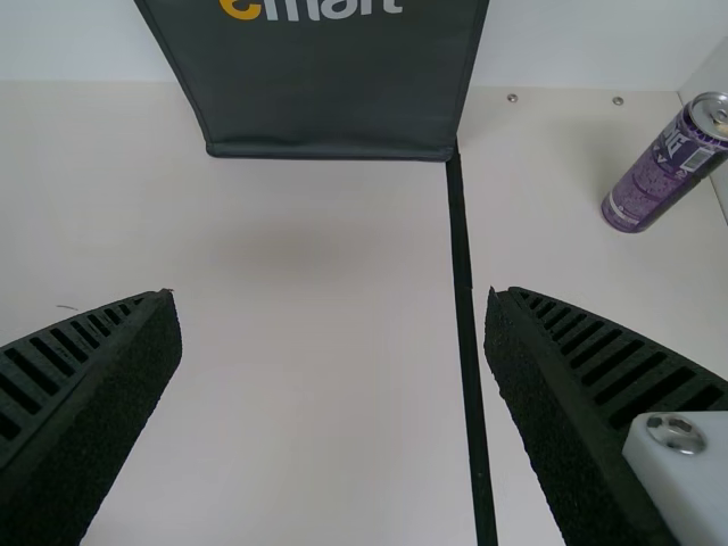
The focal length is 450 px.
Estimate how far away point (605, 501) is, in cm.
6.1
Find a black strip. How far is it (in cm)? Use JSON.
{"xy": [484, 505], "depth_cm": 38.1}
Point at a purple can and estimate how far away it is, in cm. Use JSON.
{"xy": [688, 150], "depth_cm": 38.2}
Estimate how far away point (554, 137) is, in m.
0.557
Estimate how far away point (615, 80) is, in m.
0.580
